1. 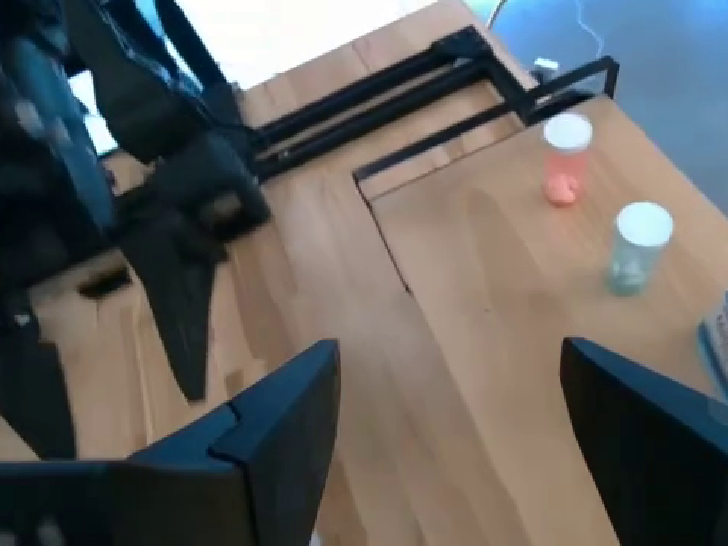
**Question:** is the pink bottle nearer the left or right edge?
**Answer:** Right.

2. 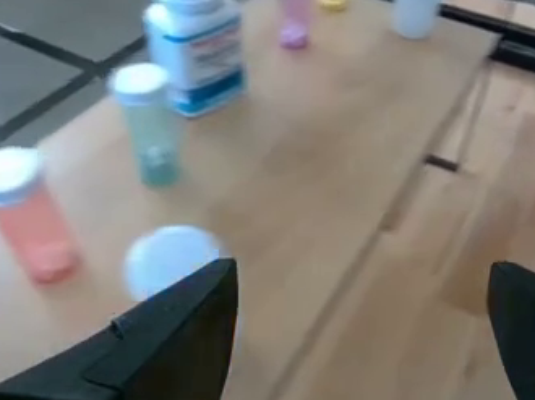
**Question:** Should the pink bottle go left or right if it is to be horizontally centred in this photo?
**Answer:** Right.

